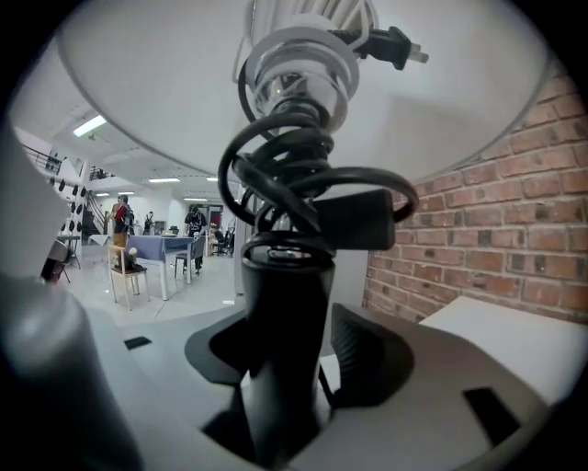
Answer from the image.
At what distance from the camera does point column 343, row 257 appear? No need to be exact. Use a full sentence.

From where the picture was taken, point column 343, row 257 is about 21 in away.

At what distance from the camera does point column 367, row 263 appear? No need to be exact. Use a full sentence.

From where the picture was taken, point column 367, row 263 is about 23 in away.

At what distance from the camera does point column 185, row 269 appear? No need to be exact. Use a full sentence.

From where the picture was taken, point column 185, row 269 is about 99 in away.

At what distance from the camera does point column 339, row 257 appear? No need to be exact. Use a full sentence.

From where the picture was taken, point column 339, row 257 is about 21 in away.

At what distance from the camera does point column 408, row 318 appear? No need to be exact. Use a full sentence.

From where the picture was taken, point column 408, row 318 is about 16 in away.

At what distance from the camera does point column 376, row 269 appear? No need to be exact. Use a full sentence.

From where the picture was taken, point column 376, row 269 is about 24 in away.

